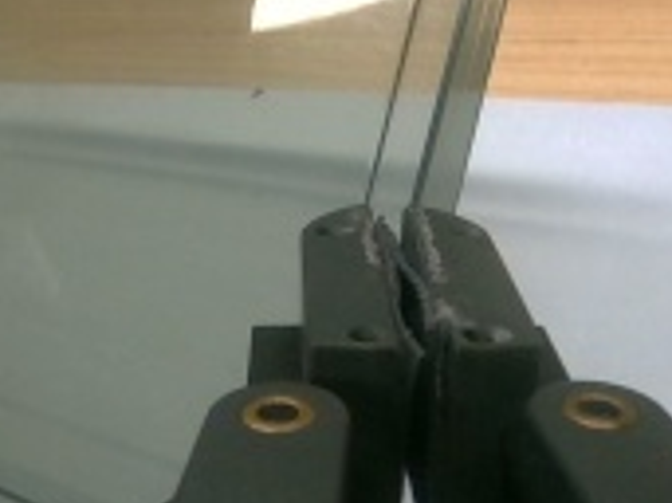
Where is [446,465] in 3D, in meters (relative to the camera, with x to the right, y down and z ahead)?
(0.011, 0.021, 0.083)

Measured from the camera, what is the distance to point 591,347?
0.524ft

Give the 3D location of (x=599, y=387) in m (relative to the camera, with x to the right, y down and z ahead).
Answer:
(0.025, 0.013, 0.081)

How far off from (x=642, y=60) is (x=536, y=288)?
0.286 ft

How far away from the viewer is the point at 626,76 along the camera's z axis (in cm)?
22.4

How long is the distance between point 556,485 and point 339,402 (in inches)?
0.80

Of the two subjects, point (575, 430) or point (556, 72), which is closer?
point (575, 430)

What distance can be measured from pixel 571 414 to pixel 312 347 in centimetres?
2.5

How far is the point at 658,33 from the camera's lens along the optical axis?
0.749 feet

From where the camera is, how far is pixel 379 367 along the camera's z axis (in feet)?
0.273

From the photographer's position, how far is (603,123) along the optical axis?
0.190 metres

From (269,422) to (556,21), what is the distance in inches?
7.77

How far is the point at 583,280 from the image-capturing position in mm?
169

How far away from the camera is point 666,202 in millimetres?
173

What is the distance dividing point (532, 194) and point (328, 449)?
12.6 centimetres

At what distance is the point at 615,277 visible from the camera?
0.547ft

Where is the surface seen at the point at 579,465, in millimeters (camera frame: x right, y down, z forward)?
(20, 18, 69)

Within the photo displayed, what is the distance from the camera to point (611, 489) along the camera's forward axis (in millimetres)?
66

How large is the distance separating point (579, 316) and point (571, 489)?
10.2 cm
